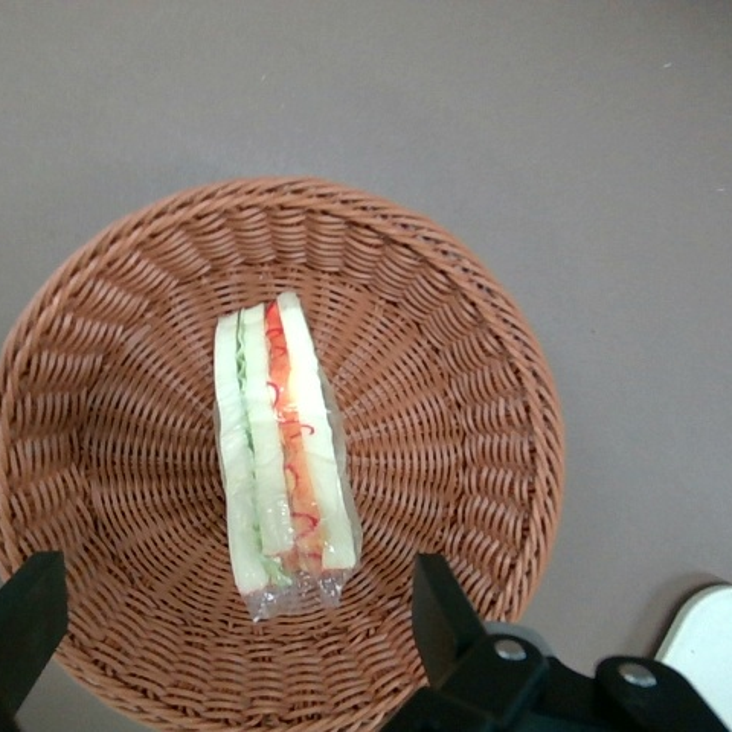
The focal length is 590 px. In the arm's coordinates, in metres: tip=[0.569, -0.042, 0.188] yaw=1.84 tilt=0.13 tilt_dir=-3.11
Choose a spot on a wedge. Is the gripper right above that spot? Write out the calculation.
Wedge: pixel (275, 452)
Going straight down, the gripper lands at: (251, 498)
Error right in the picture ≈ 0.010 m
Error up in the picture ≈ 0.016 m
Picture right, in the arm's axes = (cos(yaw), sin(yaw)) = (cos(1.84), sin(1.84)) = (-0.266, 0.964)
Picture up, in the arm's axes = (-sin(yaw), cos(yaw)) = (-0.964, -0.266)
Move = error right × picture right + error up × picture up = 0.010 × (-0.266, 0.964) + 0.016 × (-0.964, -0.266) = (-0.018, 0.005) m
Goal = tip + move = (0.569, -0.042) + (-0.018, 0.005) = (0.551, -0.037) m
Distance to move = √((-0.018)² + 0.005²) = 0.019 m
Lined up (within 0.02 m)? 0.019 < 0.02, so yes
